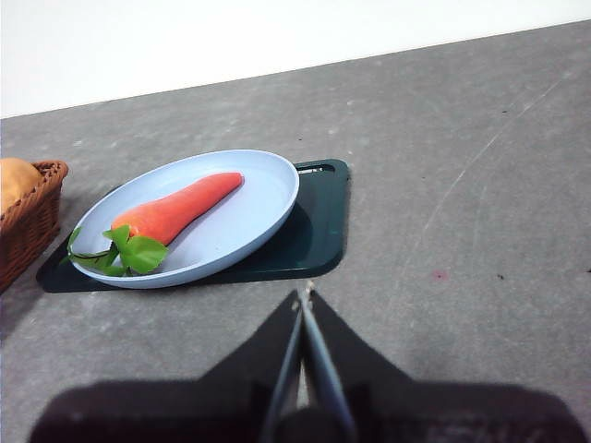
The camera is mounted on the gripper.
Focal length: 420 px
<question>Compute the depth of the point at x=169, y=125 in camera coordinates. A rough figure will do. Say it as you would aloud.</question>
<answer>sixty-four centimetres</answer>
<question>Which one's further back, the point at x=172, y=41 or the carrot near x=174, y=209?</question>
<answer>the point at x=172, y=41</answer>
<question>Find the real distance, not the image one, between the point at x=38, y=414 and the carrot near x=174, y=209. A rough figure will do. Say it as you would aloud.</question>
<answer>seventeen centimetres</answer>
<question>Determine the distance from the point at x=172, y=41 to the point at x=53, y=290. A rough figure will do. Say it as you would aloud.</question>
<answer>fifty-five centimetres</answer>
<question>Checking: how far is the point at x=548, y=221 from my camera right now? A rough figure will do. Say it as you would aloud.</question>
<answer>thirty centimetres</answer>
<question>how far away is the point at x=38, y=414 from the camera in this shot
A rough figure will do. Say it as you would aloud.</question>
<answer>twenty-five centimetres</answer>
